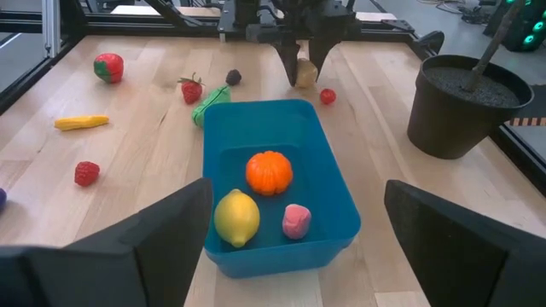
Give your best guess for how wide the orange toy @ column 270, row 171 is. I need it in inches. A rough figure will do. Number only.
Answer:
2
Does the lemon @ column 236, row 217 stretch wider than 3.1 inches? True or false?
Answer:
False
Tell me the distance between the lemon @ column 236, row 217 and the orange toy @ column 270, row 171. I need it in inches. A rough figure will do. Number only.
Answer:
3
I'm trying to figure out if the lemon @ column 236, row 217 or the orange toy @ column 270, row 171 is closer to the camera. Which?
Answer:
lemon
